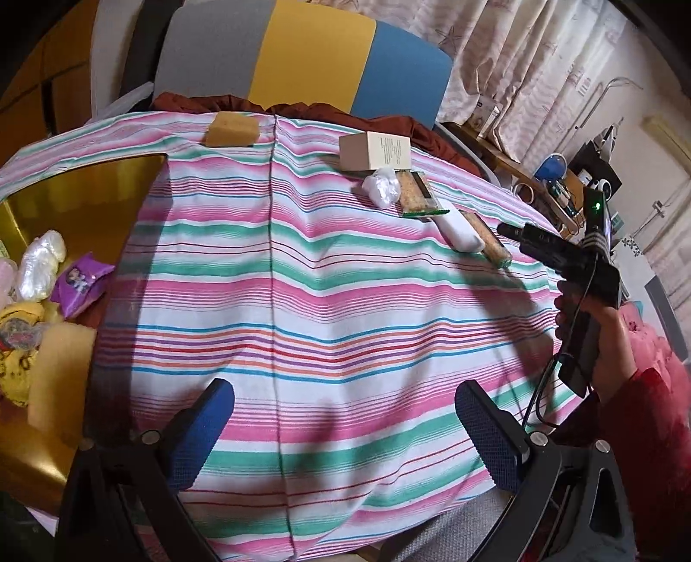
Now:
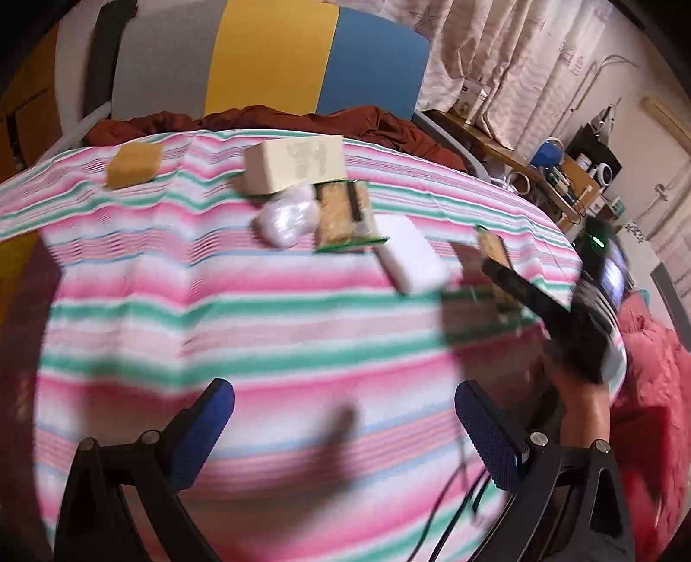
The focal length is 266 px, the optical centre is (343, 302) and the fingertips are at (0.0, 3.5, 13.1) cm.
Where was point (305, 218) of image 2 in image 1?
[396, 190]
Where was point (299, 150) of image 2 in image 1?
[386, 143]
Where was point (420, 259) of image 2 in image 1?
[466, 230]
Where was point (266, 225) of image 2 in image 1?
[371, 191]
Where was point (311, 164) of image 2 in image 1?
[392, 155]
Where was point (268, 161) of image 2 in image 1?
[368, 147]
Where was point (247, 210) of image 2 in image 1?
[345, 181]
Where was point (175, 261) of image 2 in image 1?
[297, 205]
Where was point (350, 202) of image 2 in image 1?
[418, 185]
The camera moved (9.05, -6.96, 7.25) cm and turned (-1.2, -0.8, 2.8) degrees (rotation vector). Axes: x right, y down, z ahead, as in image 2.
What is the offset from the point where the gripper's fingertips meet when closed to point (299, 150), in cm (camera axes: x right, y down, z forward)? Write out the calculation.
In image 1: (386, 143)
Lens distortion: too large to triangulate
Estimated depth: about 21.4 cm
Right of the camera: about -4.0 cm
Down from the camera: about -13.9 cm
From the fingertips = (right, down, depth) - fingertips = (-4.0, -13.9, 21.4) - (0.0, 3.5, 13.1) = (-4.0, -17.4, 8.3) cm
Between the fingers? no
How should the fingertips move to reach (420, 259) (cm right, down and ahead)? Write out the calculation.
In image 1: (466, 230)
Lens distortion: too large to triangulate
Estimated depth: about 24.0 cm
Right of the camera: about 7.2 cm
Down from the camera: about -4.0 cm
From the fingertips = (right, down, depth) - fingertips = (7.2, -4.0, 24.0) - (0.0, 3.5, 13.1) = (7.2, -7.5, 10.9) cm
Between the fingers? no
